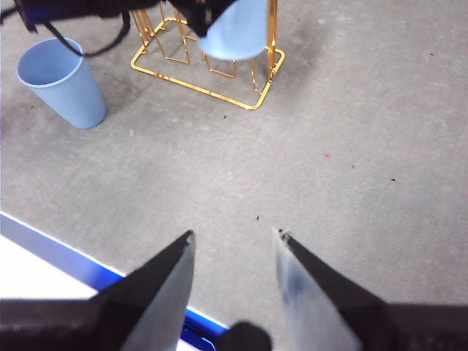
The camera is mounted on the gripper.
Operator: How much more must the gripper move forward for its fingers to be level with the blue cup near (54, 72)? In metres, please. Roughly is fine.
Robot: 0.36 m
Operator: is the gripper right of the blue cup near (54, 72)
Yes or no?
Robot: Yes
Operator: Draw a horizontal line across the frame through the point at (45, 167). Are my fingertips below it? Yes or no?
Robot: Yes
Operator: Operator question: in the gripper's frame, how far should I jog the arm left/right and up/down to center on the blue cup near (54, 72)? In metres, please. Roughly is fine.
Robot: Left 0.25 m, then up 0.04 m
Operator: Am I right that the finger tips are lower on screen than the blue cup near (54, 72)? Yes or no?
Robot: Yes
